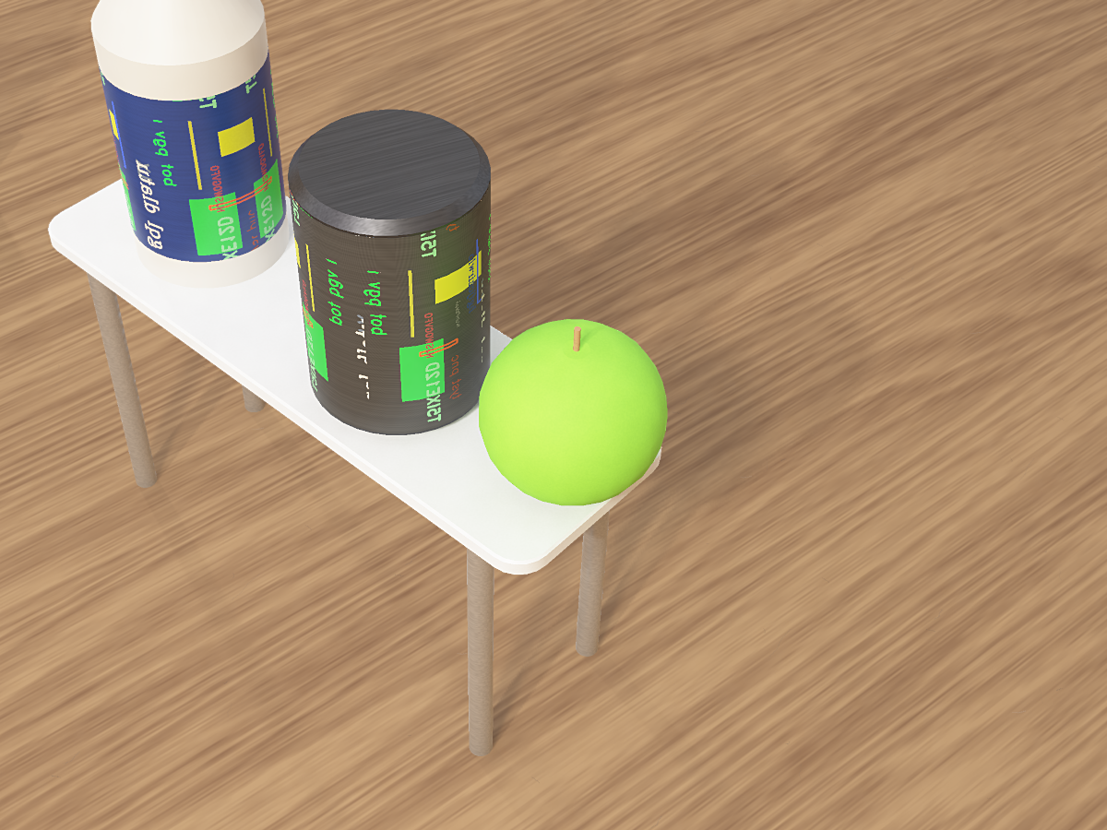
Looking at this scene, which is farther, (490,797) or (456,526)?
(490,797)

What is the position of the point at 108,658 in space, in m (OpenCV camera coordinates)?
(-0.209, 0.114, 0.749)

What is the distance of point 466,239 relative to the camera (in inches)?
22.75

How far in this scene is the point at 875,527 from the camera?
0.820 meters

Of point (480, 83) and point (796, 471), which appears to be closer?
point (796, 471)

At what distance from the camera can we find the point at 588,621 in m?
0.738

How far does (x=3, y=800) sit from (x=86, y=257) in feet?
0.788

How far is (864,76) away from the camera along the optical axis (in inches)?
43.48

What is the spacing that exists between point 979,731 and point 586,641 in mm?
186

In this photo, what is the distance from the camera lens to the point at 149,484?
82.3 centimetres

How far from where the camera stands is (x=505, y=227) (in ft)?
3.210

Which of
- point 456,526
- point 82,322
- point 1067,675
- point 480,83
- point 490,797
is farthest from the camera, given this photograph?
point 480,83

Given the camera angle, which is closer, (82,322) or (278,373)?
(278,373)

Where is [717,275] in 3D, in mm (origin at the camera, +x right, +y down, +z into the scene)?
(98, -83, 953)

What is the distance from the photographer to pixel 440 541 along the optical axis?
2.639ft

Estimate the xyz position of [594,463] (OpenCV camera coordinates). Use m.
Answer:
(0.015, 0.017, 0.575)

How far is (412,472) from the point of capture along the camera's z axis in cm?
62.4

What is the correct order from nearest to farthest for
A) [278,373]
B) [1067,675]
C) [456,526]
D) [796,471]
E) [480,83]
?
[456,526], [278,373], [1067,675], [796,471], [480,83]

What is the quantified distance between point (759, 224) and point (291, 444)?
12.96 inches

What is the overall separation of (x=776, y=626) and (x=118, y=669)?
313mm

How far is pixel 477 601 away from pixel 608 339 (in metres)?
0.124

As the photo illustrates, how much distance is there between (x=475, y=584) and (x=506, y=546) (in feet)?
0.119

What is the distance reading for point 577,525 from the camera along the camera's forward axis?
60.9 centimetres
